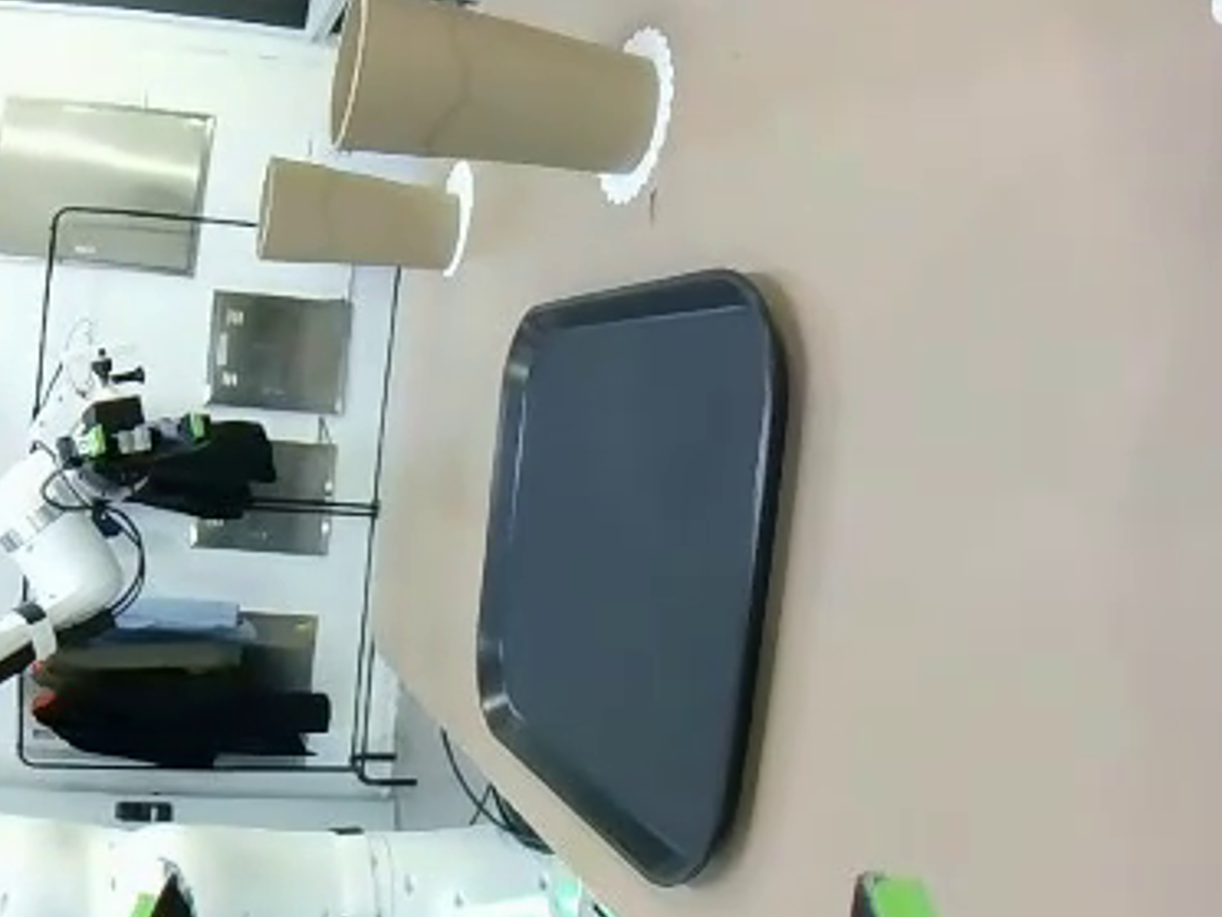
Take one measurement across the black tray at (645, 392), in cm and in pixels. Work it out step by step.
Actual span: about 26.3 cm
Edges: (599, 829), (658, 284)
Apparent span = sqrt((658 - 599)^2 + (829 - 284)^2) = 548 px
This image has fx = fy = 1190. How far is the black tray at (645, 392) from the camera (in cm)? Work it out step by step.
Distance = focal length * actual span / apparent span = 1190 * 26.3 / 548 = 57.1 cm
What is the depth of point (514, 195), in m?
0.792
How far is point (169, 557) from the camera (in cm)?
406.5
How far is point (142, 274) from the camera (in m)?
4.010
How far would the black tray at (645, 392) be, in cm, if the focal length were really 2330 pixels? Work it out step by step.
Distance = focal length * actual span / apparent span = 2330 * 26.3 / 548 = 111.8 cm
